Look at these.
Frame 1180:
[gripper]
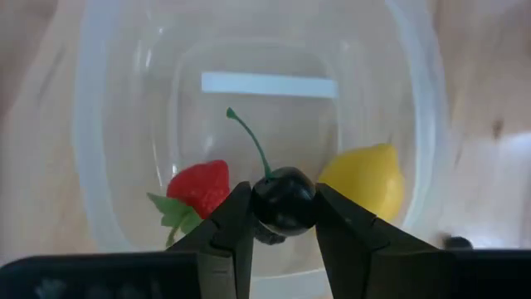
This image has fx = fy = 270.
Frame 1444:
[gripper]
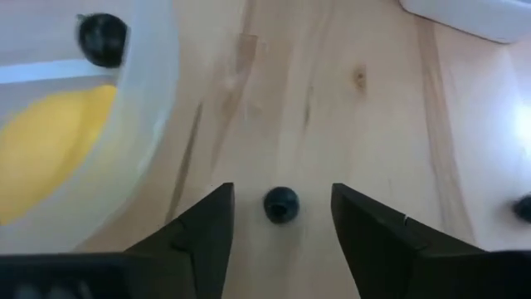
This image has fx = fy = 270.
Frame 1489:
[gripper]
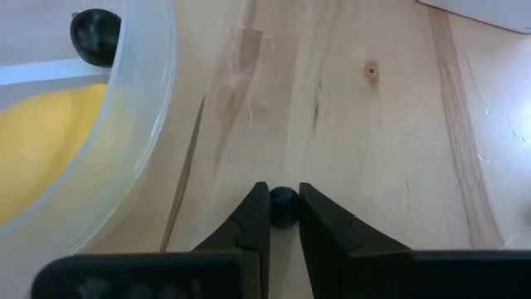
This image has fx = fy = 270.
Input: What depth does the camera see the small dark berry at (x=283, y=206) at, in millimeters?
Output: 105 mm
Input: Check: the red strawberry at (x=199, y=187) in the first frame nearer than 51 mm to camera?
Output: no
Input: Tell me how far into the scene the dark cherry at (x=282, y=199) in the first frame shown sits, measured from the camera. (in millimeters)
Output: 93 mm
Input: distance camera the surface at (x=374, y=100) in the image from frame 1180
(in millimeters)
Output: 186 mm
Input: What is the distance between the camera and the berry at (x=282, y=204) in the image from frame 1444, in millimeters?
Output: 118 mm
